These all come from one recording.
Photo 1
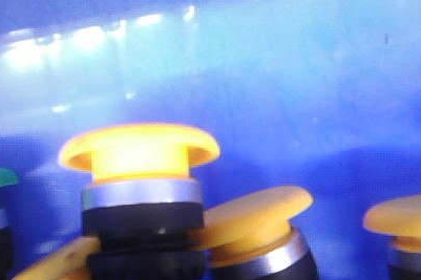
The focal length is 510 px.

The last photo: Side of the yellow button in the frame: left.
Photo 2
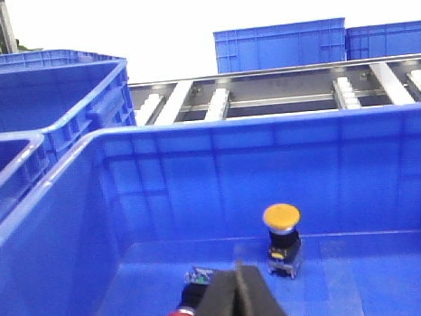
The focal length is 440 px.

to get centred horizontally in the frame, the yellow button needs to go left.
